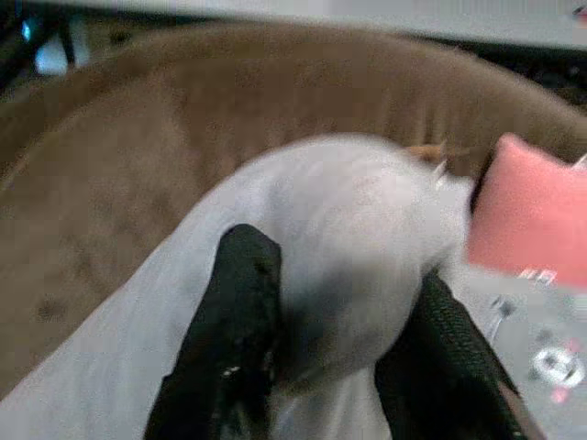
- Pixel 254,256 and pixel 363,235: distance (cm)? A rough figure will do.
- 2 cm.
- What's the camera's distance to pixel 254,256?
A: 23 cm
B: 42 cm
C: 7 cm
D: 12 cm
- C
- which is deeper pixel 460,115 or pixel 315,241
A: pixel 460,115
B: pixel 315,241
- A
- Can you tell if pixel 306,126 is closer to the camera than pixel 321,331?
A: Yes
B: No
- B
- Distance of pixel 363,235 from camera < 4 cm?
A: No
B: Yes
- A
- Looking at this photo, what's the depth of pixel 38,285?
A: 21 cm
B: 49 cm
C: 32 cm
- C
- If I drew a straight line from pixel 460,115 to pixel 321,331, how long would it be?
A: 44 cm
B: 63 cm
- A
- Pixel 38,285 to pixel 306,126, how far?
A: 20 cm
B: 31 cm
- B
